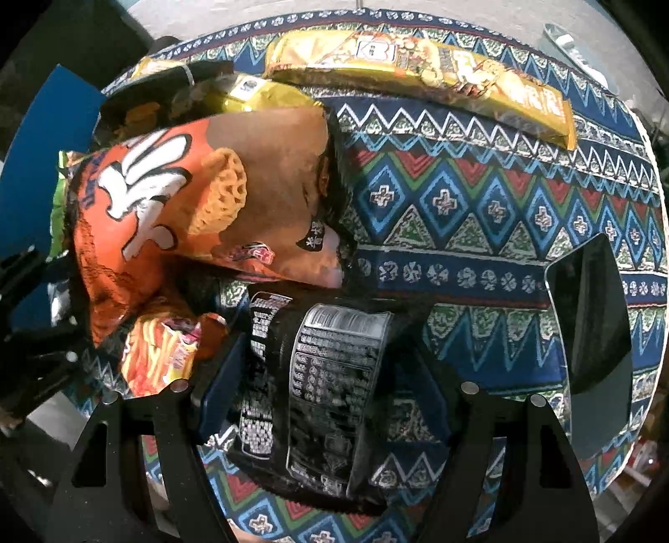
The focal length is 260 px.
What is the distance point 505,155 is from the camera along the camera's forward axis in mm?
123

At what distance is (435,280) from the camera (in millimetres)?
125

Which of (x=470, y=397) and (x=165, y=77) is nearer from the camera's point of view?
(x=470, y=397)

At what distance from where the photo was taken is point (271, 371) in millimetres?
93

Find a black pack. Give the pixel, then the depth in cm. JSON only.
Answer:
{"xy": [330, 376], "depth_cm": 8.5}

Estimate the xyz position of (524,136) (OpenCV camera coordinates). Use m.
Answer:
(0.137, -0.093, 0.119)

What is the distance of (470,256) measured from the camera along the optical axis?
0.123 m

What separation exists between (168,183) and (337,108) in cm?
11.7

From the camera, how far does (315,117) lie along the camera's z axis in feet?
0.349

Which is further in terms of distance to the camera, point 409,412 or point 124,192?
point 409,412

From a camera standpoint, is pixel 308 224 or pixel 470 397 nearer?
pixel 470 397

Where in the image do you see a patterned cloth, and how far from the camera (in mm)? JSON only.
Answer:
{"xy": [481, 201], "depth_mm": 125}

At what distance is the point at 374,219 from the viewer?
13.5 centimetres

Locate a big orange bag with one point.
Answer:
(167, 201)

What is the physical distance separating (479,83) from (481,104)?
0.014 metres

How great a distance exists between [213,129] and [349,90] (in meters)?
0.107

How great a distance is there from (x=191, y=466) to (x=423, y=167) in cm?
16.5

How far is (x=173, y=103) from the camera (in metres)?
0.106

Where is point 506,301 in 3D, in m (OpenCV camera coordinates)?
(0.100, 0.017, 0.116)

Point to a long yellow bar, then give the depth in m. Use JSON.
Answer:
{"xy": [422, 67], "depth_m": 0.106}

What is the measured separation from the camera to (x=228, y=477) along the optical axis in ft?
0.349

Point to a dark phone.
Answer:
[594,334]
